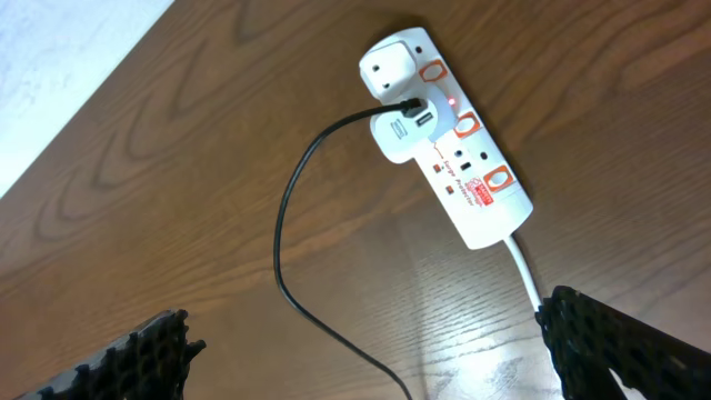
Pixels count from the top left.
I'm checking: the socket located at <451, 145> further than 630 mm from the camera? Reply YES or NO.
NO
depth check: the point at <338, 140> beyond the point at <517, 221>? Reply YES or NO.
YES
In this image, is the point at <636, 117> over 700 mm away from the camera? Reply YES or NO.
NO
closer one? the point at <130, 168> / the point at <401, 212>
the point at <401, 212>
Can you measure the point at <636, 117> to the socket located at <451, 145>?
~145 mm
camera to the point at <474, 159> distance pls
~310 mm
